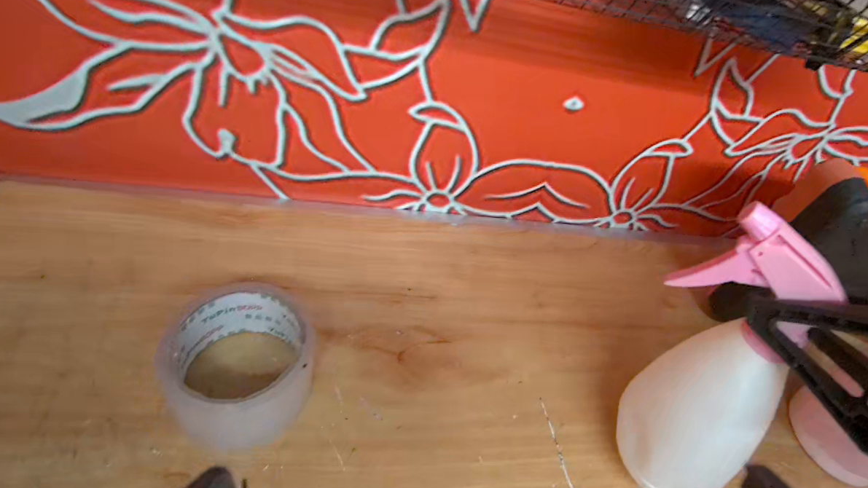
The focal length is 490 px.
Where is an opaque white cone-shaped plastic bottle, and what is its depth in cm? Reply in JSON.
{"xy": [700, 402], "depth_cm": 31.4}
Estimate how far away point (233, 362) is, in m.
0.353
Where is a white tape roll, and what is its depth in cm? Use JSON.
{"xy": [238, 423], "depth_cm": 30.0}
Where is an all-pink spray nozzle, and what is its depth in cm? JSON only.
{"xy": [772, 259], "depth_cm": 26.3}
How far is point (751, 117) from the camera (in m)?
0.525
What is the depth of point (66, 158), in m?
0.414
